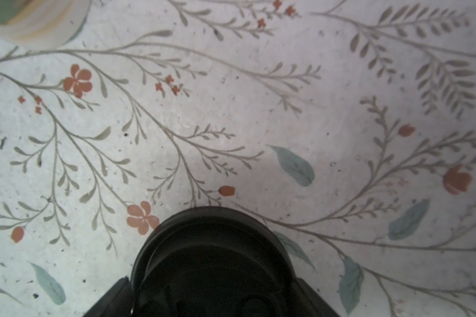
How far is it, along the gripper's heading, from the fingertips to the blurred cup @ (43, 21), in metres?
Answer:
Approx. 0.043 m
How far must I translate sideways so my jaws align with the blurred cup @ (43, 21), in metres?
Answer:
Left 0.074 m
